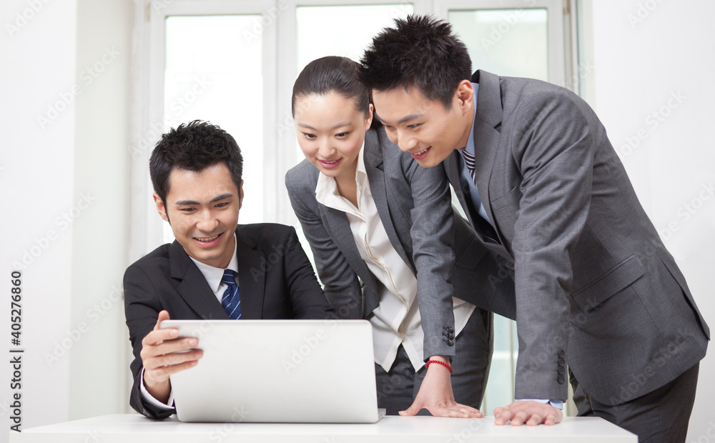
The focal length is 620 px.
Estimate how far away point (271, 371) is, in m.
1.046
